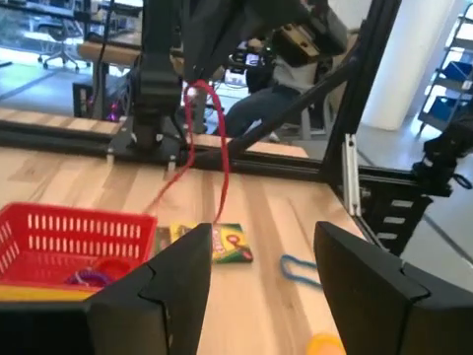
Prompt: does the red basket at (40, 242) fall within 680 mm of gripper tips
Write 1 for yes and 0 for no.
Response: 1

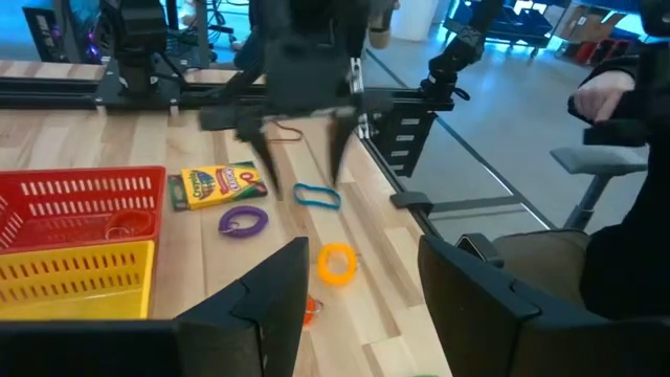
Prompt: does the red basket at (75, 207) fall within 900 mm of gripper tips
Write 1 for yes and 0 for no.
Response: 1

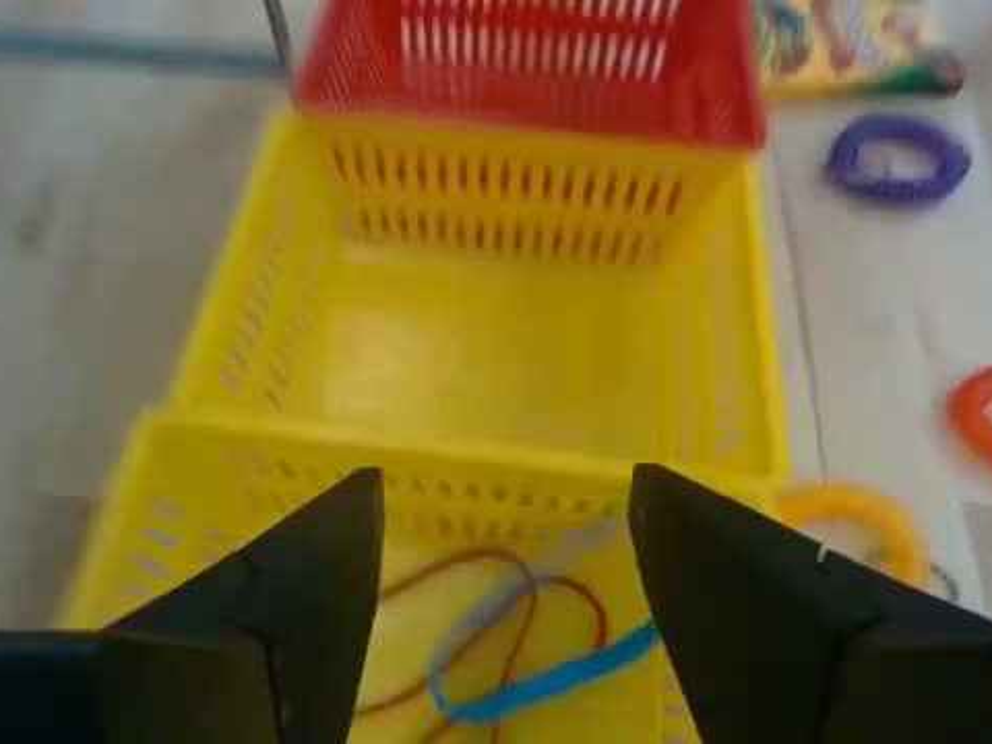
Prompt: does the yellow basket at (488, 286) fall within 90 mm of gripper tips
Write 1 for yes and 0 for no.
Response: 0

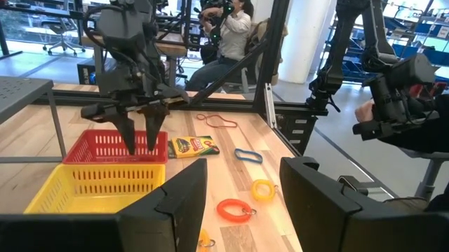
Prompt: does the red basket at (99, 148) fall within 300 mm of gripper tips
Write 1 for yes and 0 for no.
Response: 0

